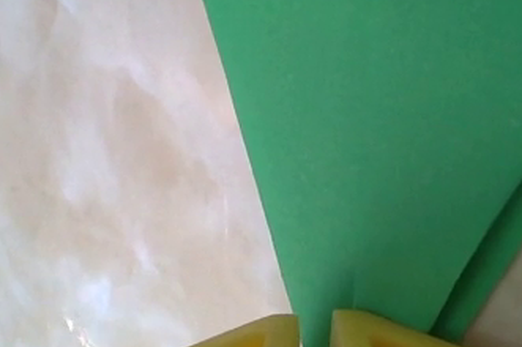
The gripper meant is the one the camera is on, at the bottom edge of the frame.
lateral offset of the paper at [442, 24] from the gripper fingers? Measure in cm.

Estimate: 1.5 cm to the right.

